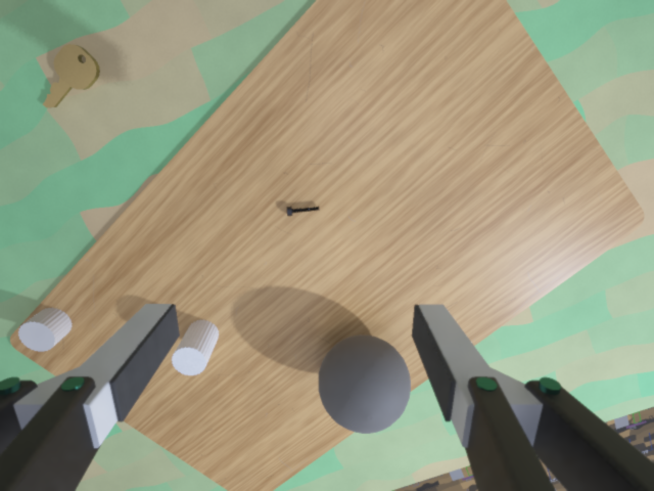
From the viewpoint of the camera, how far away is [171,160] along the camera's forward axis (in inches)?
8.32

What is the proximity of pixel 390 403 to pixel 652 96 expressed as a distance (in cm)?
22.1

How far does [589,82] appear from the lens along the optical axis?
20.4cm

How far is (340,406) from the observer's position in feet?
0.688

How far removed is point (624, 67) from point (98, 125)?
0.936 feet

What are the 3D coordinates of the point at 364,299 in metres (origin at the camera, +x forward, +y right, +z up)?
(0.245, 0.024, -0.035)

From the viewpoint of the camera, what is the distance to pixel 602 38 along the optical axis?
7.74 inches

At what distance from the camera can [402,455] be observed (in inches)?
11.69

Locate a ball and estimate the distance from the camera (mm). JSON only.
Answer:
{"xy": [364, 384], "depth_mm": 206}

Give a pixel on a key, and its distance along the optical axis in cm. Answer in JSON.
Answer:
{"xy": [72, 73], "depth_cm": 19.4}

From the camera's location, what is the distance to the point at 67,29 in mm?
190

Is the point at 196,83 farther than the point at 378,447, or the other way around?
the point at 378,447

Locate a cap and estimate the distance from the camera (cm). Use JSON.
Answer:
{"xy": [195, 348], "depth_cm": 22.1}

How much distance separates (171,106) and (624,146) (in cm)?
25.6

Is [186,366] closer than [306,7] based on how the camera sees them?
No

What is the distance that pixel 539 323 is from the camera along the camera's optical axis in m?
0.257

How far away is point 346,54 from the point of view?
0.195 meters

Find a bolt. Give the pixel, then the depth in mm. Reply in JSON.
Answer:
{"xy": [301, 210], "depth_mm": 219}

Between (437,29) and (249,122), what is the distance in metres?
0.108

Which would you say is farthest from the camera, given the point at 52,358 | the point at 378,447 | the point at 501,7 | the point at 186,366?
the point at 378,447

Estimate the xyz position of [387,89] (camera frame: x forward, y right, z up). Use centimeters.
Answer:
(20.1, 3.2, 8.3)
